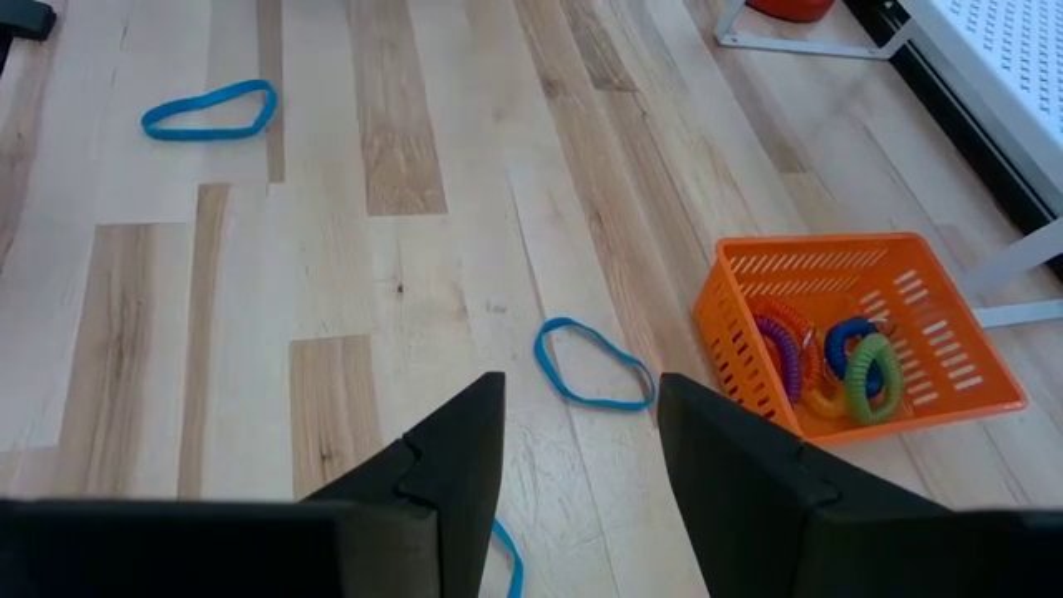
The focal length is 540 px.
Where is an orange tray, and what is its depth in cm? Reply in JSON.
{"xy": [857, 274], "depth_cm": 34.3}
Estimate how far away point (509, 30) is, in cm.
42.8
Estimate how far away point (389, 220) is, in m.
0.311
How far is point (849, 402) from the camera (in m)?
0.304
